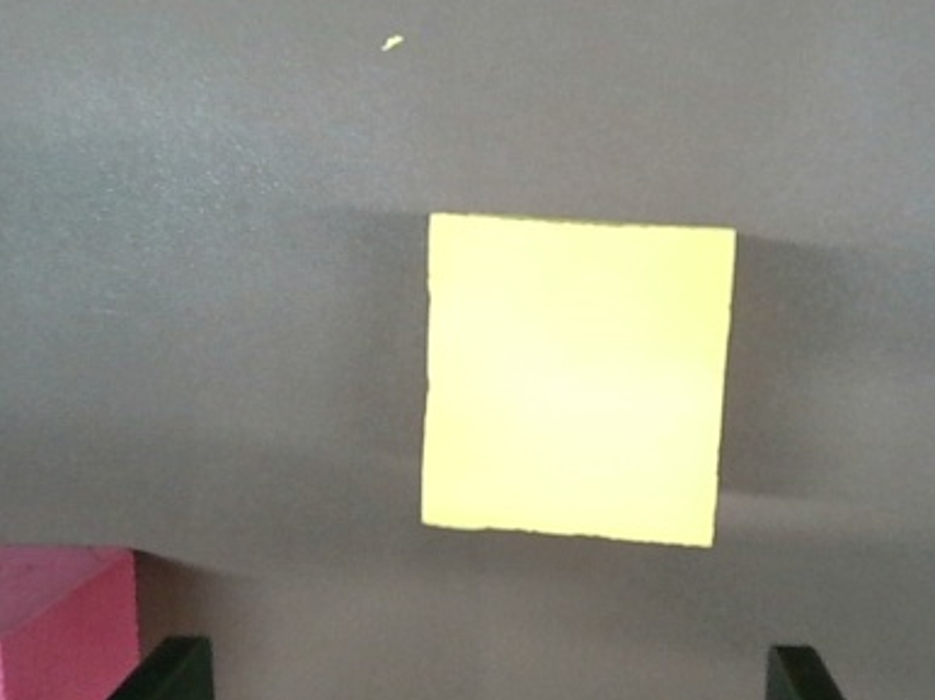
the yellow block seen at (x=580, y=379) depth value ... 7.3 in
the yellow block seen at (x=580, y=379)_width ... 2.3 in
